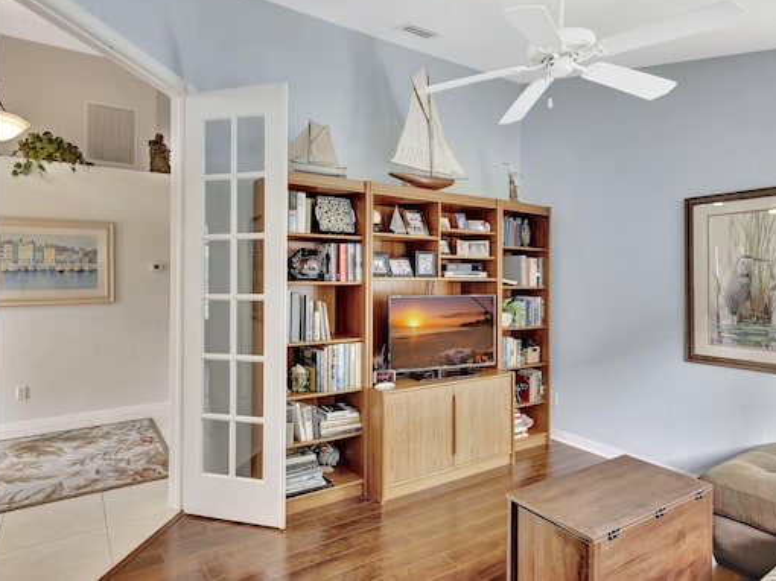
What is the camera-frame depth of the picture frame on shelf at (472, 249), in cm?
362.5
